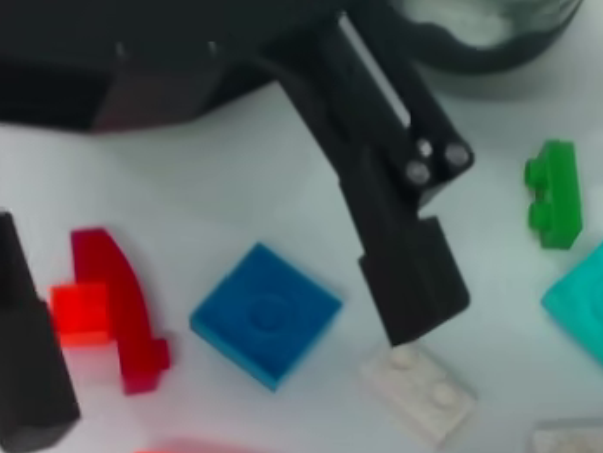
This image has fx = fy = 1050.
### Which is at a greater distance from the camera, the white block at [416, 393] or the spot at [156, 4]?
The white block at [416, 393].

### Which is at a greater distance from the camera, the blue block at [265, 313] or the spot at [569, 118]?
The spot at [569, 118].

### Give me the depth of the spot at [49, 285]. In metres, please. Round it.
0.31 m.

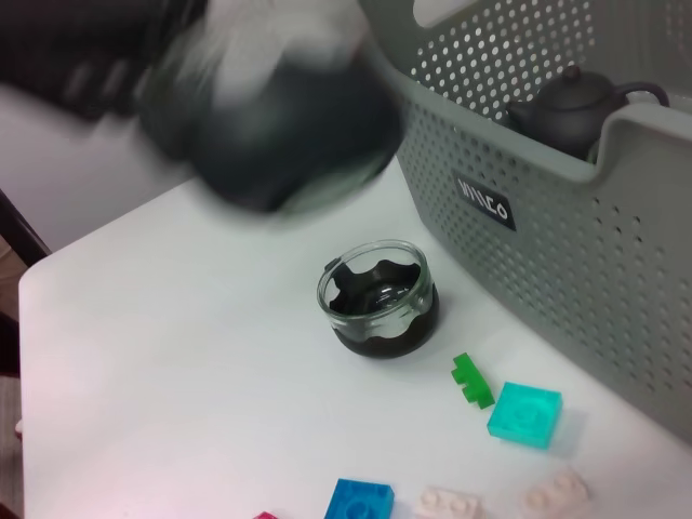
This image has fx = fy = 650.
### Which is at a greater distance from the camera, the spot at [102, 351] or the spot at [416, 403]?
The spot at [102, 351].

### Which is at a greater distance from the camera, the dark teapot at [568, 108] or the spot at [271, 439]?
The dark teapot at [568, 108].

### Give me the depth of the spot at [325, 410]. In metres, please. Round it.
0.42 m.

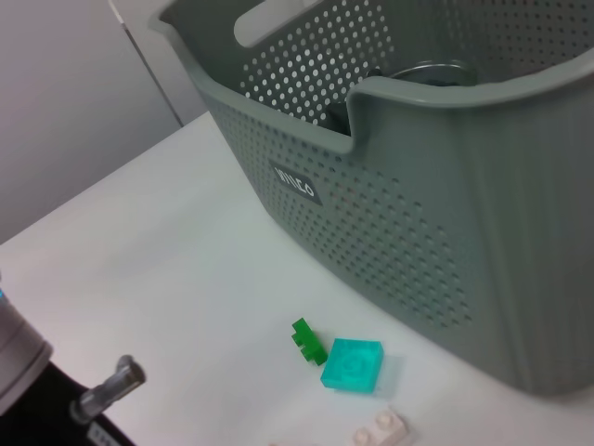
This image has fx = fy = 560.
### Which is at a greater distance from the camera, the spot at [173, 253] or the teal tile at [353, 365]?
The spot at [173, 253].

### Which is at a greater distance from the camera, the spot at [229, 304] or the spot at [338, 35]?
The spot at [338, 35].

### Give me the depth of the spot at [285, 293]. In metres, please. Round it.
0.44 m.

